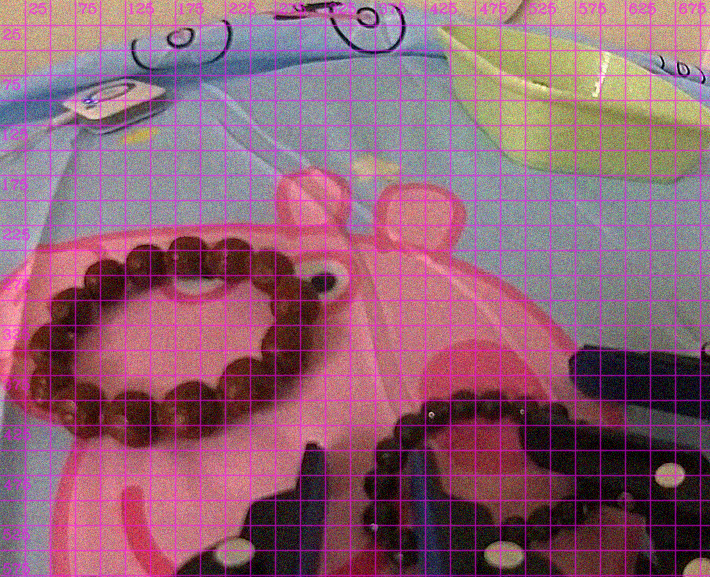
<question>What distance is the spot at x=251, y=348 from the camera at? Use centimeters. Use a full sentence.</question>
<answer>Seen from the camera, the spot at x=251, y=348 lies at a depth of 15.5 cm.</answer>
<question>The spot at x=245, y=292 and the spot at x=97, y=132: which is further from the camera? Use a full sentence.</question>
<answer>Depth comparison of the spot at x=245, y=292 and the spot at x=97, y=132: the farther is the spot at x=97, y=132.</answer>
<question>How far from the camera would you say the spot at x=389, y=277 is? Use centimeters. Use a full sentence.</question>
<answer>As far as I can tell, the spot at x=389, y=277 is 18.3 cm from the camera.</answer>
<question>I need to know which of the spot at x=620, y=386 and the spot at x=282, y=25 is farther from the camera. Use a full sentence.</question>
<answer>Comparing the spot at x=282, y=25 and the spot at x=620, y=386, the more distant object is the spot at x=282, y=25.</answer>
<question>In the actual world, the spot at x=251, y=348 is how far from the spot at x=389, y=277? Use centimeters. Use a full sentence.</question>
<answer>The distance separating the spot at x=251, y=348 and the spot at x=389, y=277 is roughly 5.9 cm.</answer>
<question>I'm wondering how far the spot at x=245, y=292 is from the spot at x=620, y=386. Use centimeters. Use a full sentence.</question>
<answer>A string stretched from the spot at x=620, y=386 to the spot at x=245, y=292 would measure 13.4 cm.</answer>
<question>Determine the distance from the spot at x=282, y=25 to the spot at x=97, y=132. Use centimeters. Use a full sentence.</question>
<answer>The estimated distance from the spot at x=97, y=132 to the spot at x=282, y=25 is 17.1 cm.</answer>
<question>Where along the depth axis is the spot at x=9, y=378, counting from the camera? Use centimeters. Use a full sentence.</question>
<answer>The distance from the camera to the spot at x=9, y=378 is 13.9 cm.</answer>
